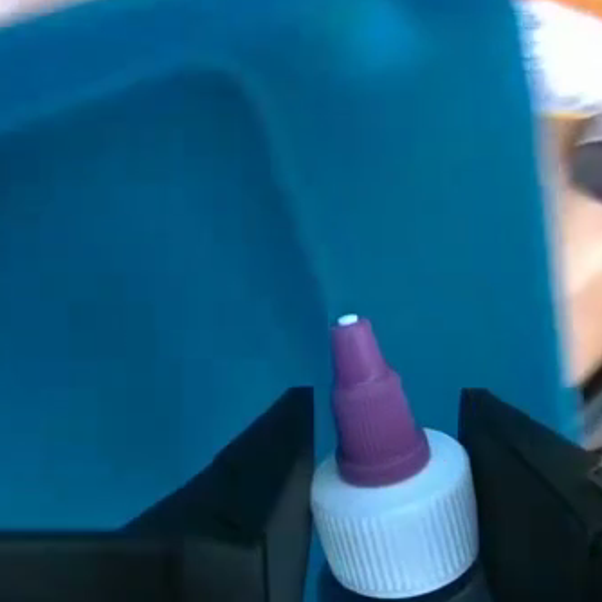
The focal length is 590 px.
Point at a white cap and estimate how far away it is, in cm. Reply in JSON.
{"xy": [397, 534], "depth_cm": 8.2}
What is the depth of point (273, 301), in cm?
15.2
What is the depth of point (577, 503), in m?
0.064
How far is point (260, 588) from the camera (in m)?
0.058
